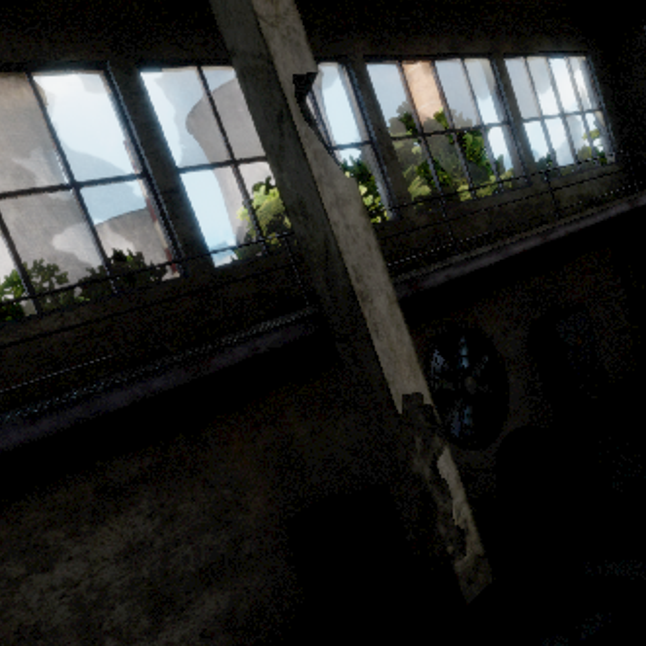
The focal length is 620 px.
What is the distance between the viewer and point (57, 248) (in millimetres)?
74795

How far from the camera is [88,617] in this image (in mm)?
6067

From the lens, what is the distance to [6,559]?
5776 mm

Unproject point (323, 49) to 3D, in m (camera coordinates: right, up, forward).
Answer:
(-0.01, 4.01, 10.25)

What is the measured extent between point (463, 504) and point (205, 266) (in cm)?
438

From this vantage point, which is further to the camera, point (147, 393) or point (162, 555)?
point (162, 555)

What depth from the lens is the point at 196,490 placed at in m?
7.16

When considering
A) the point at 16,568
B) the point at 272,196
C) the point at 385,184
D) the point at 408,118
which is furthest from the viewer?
the point at 408,118

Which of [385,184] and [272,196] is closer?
[385,184]

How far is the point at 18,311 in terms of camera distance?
1545 centimetres

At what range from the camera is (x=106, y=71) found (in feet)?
26.0

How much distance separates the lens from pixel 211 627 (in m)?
6.83

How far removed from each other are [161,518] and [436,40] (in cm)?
971

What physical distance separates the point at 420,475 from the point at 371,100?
713cm

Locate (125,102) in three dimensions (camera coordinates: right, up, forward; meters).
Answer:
(-2.34, 2.54, 7.90)

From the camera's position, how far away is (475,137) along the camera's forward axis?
27.0 meters

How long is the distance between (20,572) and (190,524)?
1876mm

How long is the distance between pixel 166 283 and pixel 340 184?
3078mm

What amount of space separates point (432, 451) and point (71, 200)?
84.8 m

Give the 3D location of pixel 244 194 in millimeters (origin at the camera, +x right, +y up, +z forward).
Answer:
(-1051, 1658, 8763)

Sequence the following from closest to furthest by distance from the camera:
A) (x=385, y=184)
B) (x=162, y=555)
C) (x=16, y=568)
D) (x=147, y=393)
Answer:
(x=147, y=393) < (x=16, y=568) < (x=162, y=555) < (x=385, y=184)

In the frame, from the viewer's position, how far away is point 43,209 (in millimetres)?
75740
